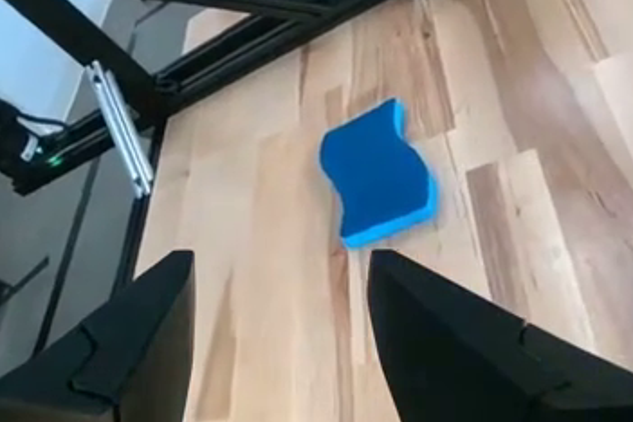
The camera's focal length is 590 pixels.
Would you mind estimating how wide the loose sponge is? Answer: ~65 mm
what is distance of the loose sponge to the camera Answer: ~411 mm
